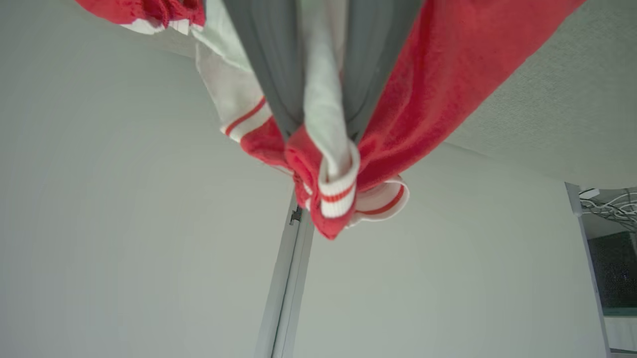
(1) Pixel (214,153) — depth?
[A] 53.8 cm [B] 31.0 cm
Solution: [A]
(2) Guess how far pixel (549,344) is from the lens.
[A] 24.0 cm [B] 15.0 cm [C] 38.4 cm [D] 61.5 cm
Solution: [D]
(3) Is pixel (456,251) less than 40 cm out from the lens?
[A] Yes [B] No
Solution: [B]
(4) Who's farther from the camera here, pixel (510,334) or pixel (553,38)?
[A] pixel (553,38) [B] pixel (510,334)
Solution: [B]
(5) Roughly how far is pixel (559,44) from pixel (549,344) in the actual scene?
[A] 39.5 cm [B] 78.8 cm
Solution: [B]
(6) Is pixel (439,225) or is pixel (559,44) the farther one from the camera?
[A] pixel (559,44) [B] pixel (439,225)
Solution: [B]
